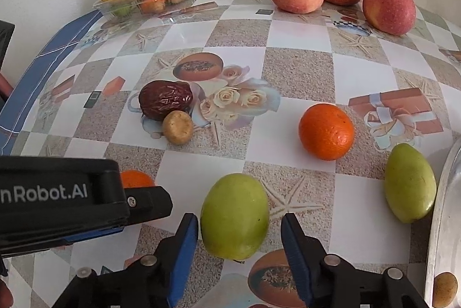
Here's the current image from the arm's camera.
**How about the brown round fruit @ <177, 127>, does it exceed 2 inches across? Write 1 for yes and 0 for no.**
0

**What is the depth value of the green fruit @ <235, 215>? Measure in inches. Number only.**
4.3

**Is the large dark date @ <165, 99> nearer to the camera than the plastic tray @ <129, 5>, or the other way round?**
large dark date

**If you stretched a string from the brown round fruit @ <177, 127> straight to the large dark date @ <165, 99>, how long would it be? Measure in inches. Number only.**
1.0

